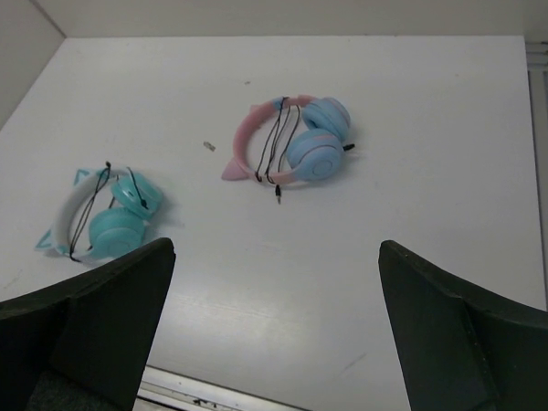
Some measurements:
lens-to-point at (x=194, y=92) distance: 76.4 cm
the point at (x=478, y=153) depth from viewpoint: 56.1 cm
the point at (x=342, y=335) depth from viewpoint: 48.5 cm
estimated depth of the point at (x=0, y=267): 66.3 cm
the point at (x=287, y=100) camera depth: 65.0 cm
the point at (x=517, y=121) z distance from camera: 57.2 cm
